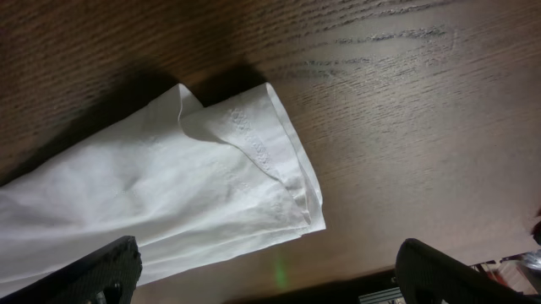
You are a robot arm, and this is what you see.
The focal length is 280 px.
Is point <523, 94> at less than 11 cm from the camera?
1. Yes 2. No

2. No

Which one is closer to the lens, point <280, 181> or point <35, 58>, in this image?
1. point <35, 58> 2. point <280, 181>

1. point <35, 58>

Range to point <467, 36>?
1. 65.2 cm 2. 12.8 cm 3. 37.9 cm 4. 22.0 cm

2. 12.8 cm

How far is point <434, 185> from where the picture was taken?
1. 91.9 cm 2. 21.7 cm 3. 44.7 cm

2. 21.7 cm

